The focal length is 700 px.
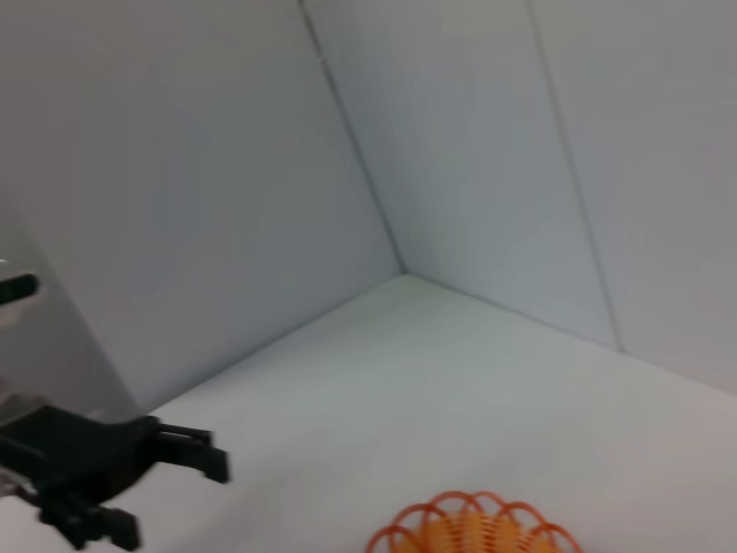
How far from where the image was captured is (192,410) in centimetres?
82.7

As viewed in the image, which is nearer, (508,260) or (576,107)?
(576,107)

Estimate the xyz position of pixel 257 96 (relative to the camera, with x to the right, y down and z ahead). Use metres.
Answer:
(-0.143, -0.219, 0.844)

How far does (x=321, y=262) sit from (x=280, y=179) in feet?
0.402

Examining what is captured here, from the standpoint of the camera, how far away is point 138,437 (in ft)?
1.610

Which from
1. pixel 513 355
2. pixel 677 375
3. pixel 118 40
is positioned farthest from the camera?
pixel 118 40

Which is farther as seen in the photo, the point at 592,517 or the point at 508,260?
the point at 508,260

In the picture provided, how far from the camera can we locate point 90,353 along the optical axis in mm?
1028

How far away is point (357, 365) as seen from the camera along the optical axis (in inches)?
30.69

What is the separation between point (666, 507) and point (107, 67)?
2.280 ft

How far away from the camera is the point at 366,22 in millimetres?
728

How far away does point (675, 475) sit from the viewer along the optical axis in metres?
0.484

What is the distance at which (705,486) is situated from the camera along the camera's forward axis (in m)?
0.466

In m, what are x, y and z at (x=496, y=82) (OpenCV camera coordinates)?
(0.102, -0.165, 0.591)

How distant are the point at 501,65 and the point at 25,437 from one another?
45.3 centimetres

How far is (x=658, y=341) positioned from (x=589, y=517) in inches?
6.82

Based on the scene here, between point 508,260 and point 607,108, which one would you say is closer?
point 607,108

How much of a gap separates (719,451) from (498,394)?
19.6cm

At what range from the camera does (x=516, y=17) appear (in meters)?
0.533

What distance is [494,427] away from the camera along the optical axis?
59.8cm

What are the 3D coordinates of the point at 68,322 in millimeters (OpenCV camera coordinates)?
(-441, 63, 1009)

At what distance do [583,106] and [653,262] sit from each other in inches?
5.11

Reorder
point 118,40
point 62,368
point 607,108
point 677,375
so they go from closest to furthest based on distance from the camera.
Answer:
point 607,108 < point 677,375 < point 118,40 < point 62,368
